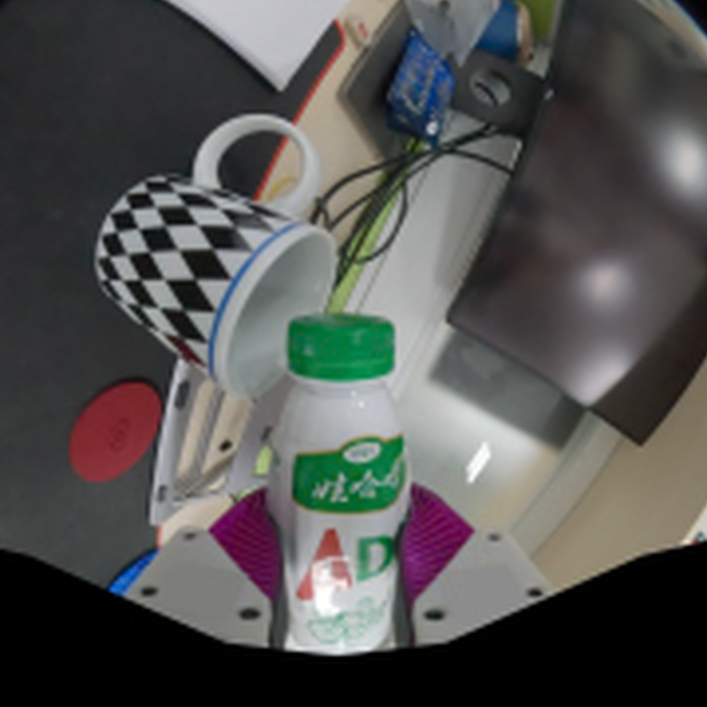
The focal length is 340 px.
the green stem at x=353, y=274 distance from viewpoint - 43 cm
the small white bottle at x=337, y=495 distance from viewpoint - 10 cm
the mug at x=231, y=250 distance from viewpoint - 10 cm
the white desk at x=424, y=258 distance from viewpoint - 41 cm
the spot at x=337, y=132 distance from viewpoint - 26 cm
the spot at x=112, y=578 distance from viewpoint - 24 cm
